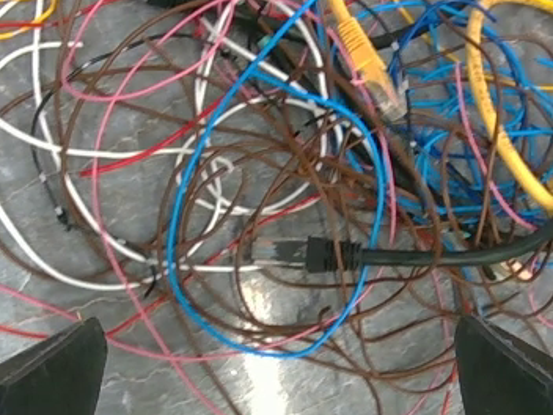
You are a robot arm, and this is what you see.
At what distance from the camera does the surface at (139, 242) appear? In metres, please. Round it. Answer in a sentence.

I'd say 0.24 m.

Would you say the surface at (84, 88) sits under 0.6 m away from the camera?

yes

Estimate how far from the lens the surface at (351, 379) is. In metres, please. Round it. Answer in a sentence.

The depth is 0.26 m.

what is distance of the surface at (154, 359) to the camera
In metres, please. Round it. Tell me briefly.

Looks like 0.24 m.

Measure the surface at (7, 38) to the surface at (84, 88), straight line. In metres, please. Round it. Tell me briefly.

About 0.03 m, straight-line.

